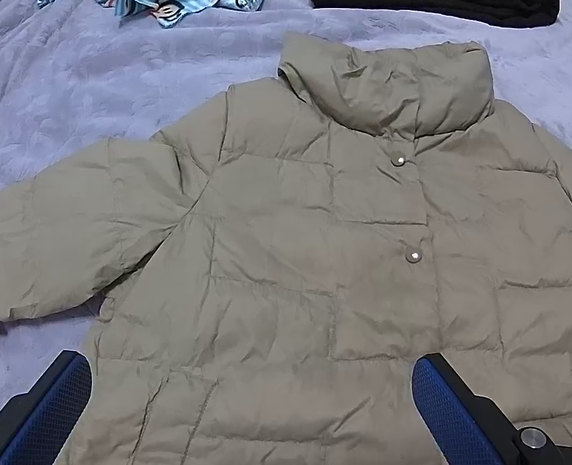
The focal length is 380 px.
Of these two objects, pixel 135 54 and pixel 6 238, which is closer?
pixel 6 238

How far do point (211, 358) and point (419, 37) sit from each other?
1.593 ft

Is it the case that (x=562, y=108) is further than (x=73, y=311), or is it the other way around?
(x=562, y=108)

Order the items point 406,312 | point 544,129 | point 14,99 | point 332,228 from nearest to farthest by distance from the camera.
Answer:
point 406,312
point 332,228
point 544,129
point 14,99

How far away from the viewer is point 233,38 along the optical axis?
0.450 m

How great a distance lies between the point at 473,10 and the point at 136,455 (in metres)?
0.732

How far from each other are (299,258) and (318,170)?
3.62 inches

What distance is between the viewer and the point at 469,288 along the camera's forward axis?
29.5cm

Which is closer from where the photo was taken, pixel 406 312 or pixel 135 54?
pixel 406 312

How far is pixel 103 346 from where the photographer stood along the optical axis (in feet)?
0.911

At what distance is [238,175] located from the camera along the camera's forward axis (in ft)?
1.137

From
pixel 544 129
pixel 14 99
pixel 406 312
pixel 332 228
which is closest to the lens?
pixel 406 312

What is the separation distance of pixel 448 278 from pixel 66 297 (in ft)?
1.068

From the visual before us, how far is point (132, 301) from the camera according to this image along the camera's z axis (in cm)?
29.2

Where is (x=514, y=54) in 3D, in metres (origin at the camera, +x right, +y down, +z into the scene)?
(0.349, -0.265, 0.456)

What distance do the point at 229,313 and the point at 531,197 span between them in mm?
309

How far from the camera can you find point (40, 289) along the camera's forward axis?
29.0 cm

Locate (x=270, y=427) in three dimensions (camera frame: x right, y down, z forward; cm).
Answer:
(-0.9, 13.6, 24.2)

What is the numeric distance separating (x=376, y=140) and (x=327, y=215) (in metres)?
0.100

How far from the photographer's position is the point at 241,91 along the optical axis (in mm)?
372

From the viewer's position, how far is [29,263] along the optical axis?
0.988 feet

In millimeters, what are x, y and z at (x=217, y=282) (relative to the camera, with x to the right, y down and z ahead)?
(-54, 40, 298)

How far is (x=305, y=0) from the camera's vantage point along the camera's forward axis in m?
0.511
